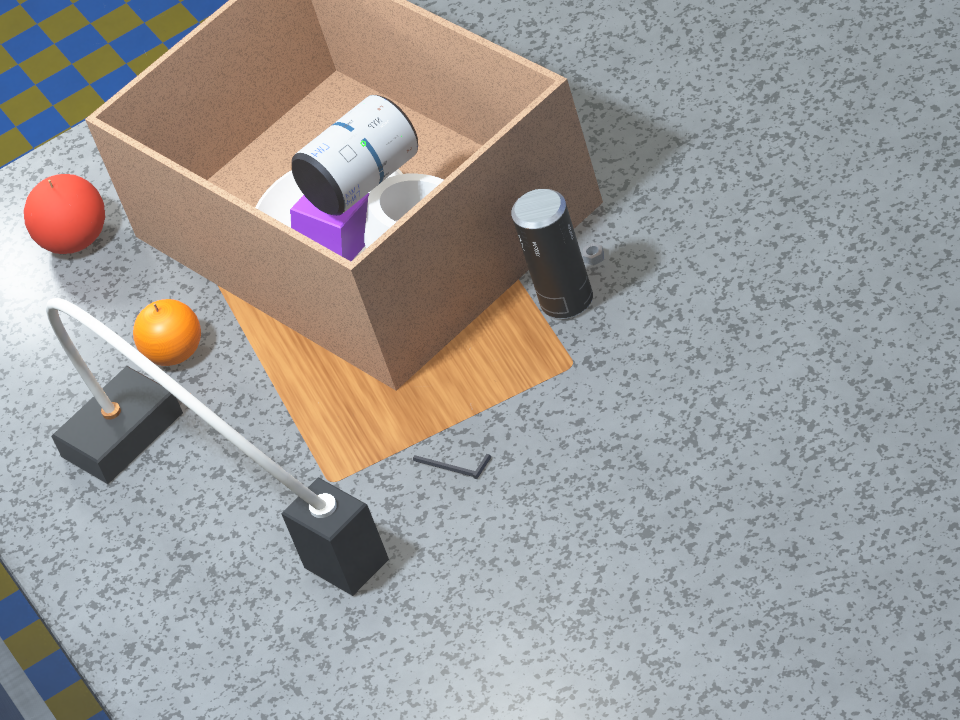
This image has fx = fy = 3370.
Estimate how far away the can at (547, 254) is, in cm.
324.7
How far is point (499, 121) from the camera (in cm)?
340.9
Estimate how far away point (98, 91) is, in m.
4.702
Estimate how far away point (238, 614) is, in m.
3.119
